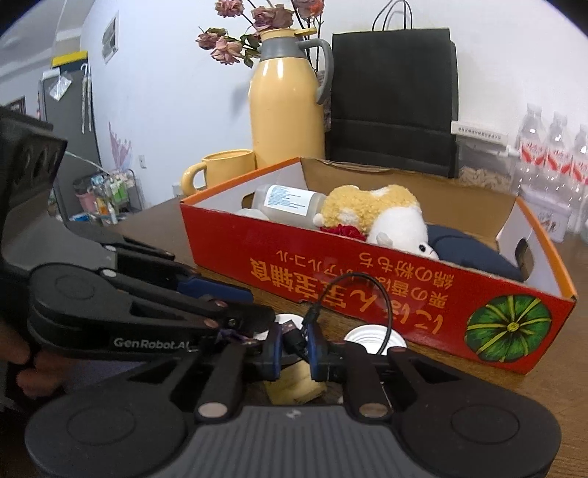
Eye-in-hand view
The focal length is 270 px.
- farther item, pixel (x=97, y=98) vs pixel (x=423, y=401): pixel (x=97, y=98)
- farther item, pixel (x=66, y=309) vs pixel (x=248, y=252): pixel (x=248, y=252)
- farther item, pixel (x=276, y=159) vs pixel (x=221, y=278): pixel (x=276, y=159)
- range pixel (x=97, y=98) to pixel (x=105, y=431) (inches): 105.8
